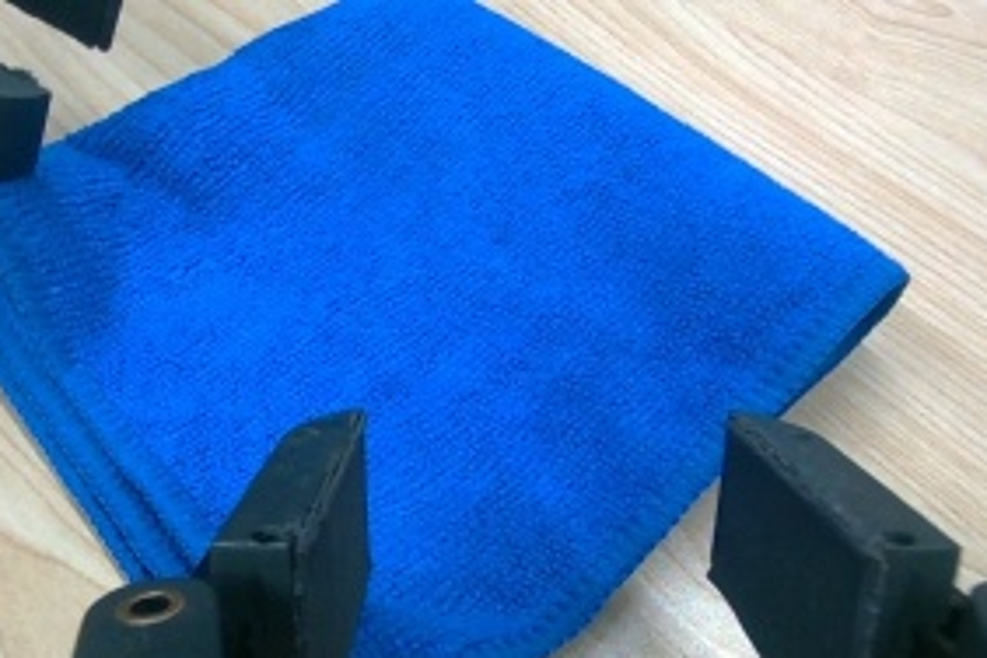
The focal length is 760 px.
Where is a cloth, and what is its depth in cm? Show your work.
Pixel: (439, 225)
Edges: (104, 538), (622, 84)
Size in the image = √((622 - 104)² + (538 - 84)²) = 689 px
Physical size ≈ 14.6 cm
Depth = focal length × physical size / size in the image = 760 × 14.6 / 689 = 16.1 cm
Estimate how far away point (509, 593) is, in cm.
12.2
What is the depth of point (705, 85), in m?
0.210
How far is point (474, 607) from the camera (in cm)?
11.8
